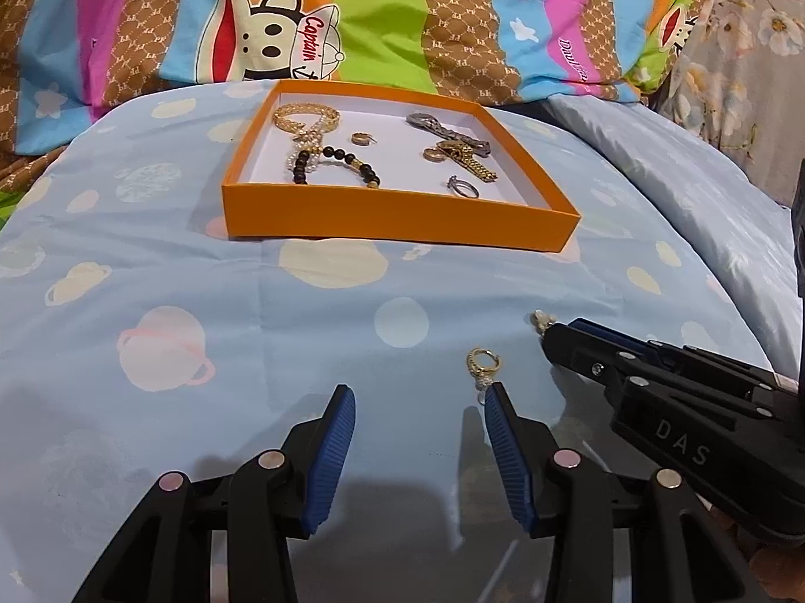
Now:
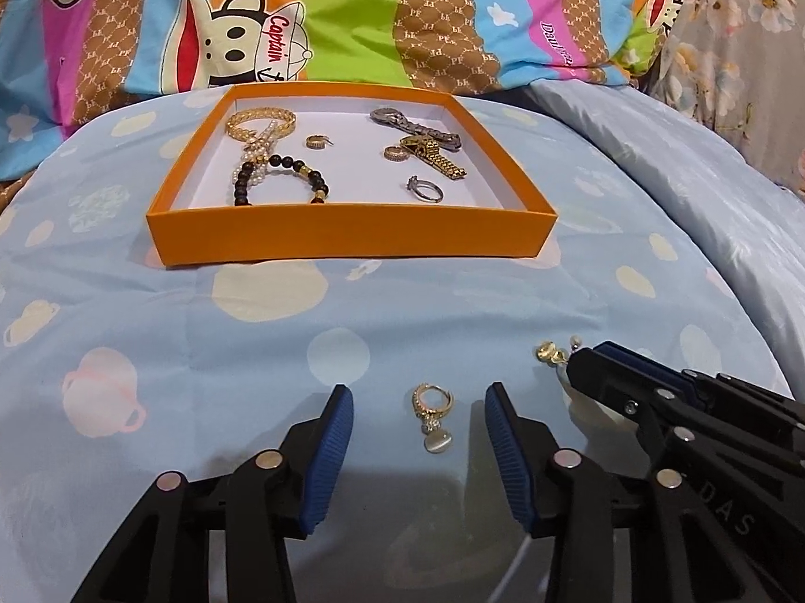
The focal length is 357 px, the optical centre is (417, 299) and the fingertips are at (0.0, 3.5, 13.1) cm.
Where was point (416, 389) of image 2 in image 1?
[470, 352]
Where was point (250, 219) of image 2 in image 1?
[316, 198]
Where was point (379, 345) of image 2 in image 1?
[437, 315]
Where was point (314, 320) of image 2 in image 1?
[380, 290]
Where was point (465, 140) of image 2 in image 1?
[495, 147]
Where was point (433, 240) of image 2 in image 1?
[476, 230]
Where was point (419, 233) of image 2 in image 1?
[463, 223]
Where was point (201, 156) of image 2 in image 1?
[257, 141]
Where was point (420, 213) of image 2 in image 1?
[464, 204]
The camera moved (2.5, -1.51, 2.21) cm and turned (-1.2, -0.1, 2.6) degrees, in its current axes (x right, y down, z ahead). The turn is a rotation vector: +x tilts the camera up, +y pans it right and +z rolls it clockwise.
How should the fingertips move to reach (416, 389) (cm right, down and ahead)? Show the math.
In image 1: (470, 352)
Lens distortion: small
Without the rotation = (470, 352) rotated by (1.2, 0.1, -2.6) degrees = (473, 342)
Shift in x = 473 - 416 = 57 px
Pixels from centre = 473 - 417 = 56 px
Depth = (focal length * move right - pixels from centre * move ahead) / shift = (357 * 2.5 - 56 * 2.21) / 57 = (892.5 - 123.76) / 57 = 768.74 / 57 = 13.5 cm
Right of the camera = (x - centre x) * depth / focal length = (416 - 417) * 13.5 / 357 = 0.0 cm
Down from the camera = (y - centre y) * depth / focal length = (389 - 299) * 13.5 / 357 = 3.4 cm
From the fingertips = (right, down, depth) - fingertips = (0.0, 3.4, 13.5) - (0.0, 3.5, 13.1) = (0.0, -0.1, 0.4) cm
Between the fingers? yes
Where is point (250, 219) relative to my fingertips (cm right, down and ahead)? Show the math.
In image 1: (316, 198)
Lens distortion: too large to triangulate
Depth ≈ 14.0 cm
Right of the camera ≈ -7.2 cm
Down from the camera ≈ -3.4 cm
From the fingertips = (right, down, depth) - fingertips = (-7.2, -3.4, 14.0) - (0.0, 3.5, 13.1) = (-7.2, -6.9, 0.9) cm
Between the fingers? no
